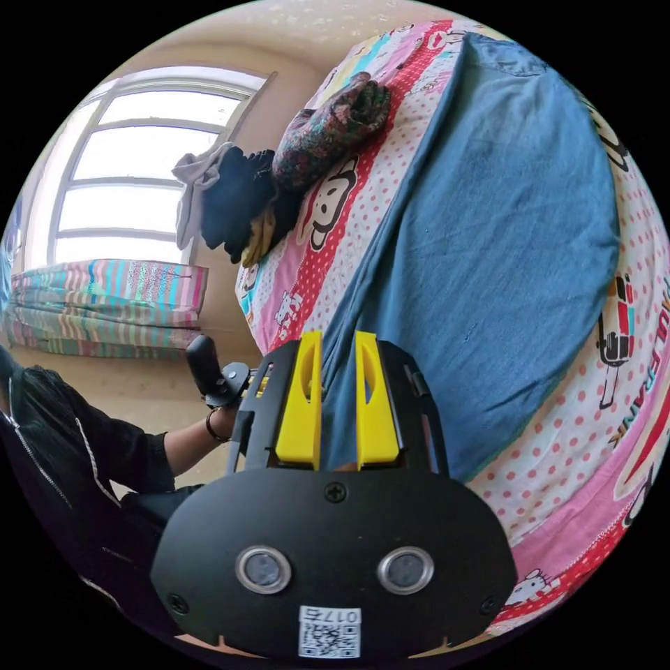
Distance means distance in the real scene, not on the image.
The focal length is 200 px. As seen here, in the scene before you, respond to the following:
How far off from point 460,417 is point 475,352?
0.194ft

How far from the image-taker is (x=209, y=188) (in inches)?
12.66

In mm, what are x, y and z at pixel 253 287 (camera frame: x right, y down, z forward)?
(-264, -183, 614)

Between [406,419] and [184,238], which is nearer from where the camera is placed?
[406,419]

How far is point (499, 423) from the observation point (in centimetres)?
11.7

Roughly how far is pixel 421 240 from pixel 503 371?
148 millimetres

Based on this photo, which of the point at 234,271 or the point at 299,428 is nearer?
the point at 299,428

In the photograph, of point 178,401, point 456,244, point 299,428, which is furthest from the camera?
point 178,401

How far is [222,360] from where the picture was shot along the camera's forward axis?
1.464 meters

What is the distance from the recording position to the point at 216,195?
1.140ft

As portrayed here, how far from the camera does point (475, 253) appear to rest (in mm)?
134

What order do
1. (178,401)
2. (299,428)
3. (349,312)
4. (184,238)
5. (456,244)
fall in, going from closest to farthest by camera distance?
(299,428) → (456,244) → (349,312) → (184,238) → (178,401)

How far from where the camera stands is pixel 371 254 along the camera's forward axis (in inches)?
8.75

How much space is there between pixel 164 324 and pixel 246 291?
2.422 ft

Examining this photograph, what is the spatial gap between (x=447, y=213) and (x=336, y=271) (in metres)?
0.184

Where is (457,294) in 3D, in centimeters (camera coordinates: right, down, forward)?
(11.2, -4.3, 15.1)

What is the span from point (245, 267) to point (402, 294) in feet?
1.925

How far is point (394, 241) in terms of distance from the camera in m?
0.206

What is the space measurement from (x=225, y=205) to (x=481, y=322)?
573 mm

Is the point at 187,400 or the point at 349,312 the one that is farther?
the point at 187,400

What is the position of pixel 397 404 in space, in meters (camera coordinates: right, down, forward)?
(0.027, 0.025, 0.075)

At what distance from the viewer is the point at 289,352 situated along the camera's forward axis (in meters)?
0.100

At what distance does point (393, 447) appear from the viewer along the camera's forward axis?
0.061m
